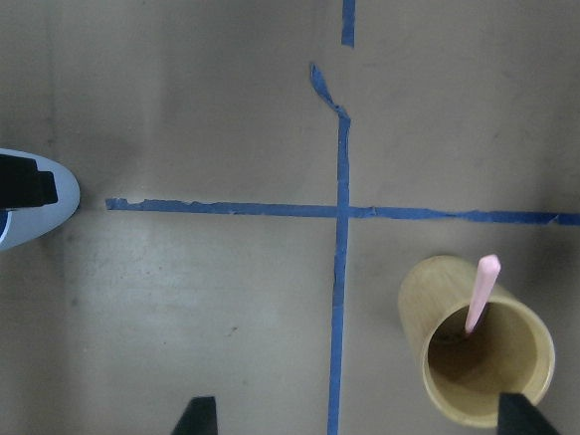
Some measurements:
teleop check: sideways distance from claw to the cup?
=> 4.6 inches right or so.
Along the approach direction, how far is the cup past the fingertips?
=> Looks like 6.2 inches.
